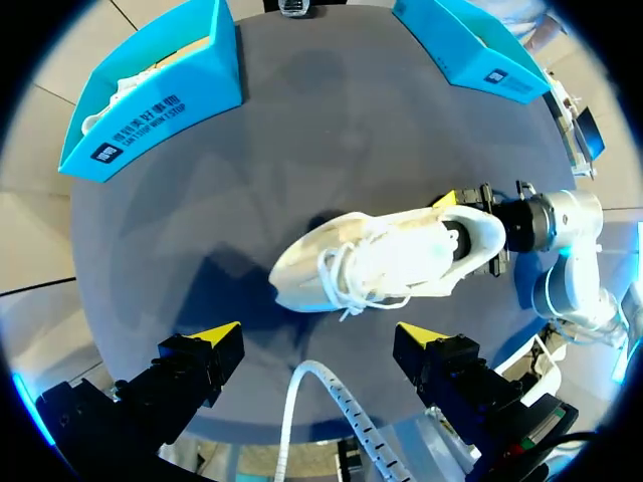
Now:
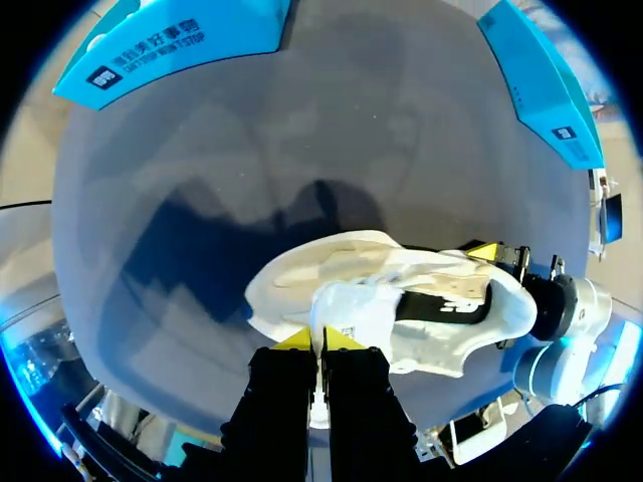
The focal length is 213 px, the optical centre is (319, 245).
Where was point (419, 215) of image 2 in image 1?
[384, 191]
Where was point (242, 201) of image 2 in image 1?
[250, 222]
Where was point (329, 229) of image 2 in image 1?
[316, 222]
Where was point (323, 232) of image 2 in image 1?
[312, 226]
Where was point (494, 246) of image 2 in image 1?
[452, 192]
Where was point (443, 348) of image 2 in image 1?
[435, 281]
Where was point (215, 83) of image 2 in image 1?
[202, 142]
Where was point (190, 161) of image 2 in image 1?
[202, 204]
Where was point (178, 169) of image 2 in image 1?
[194, 213]
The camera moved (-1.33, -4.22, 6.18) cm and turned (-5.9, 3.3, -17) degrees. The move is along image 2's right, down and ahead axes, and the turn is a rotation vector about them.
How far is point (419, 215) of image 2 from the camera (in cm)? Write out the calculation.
Match in image 1: (384, 191)
Lens distortion: too large to triangulate
Depth by eye ≈ 21.5 cm
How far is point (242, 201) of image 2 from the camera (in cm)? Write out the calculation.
Match in image 1: (250, 222)
Lens distortion: small
Corrected for the turn = (250, 222) rotated by (5.9, -3.3, 17) degrees = (248, 177)
Shift in y = 177 − 201 = -24 px
Pixels from centre = 177 − 245 = -68 px
Depth = (focal length × move down − pixels from centre × move ahead) / shift = (213 × (-4.22) − (-68) × 6.18) / (-24) = (-898.86 − (-420.24)) / (-24) = -478.62 / (-24) = 19.9 cm
